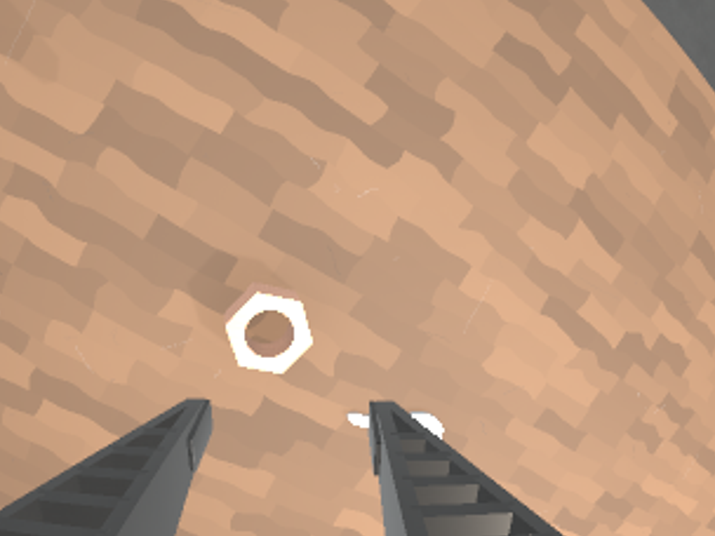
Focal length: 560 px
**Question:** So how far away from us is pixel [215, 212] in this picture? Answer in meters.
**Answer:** Roughly 0.223m

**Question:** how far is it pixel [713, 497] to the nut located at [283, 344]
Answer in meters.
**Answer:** Roughly 0.381m

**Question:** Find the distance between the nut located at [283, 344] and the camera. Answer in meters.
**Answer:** Roughly 0.234m

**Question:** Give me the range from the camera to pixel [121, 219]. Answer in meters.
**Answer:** Roughly 0.213m

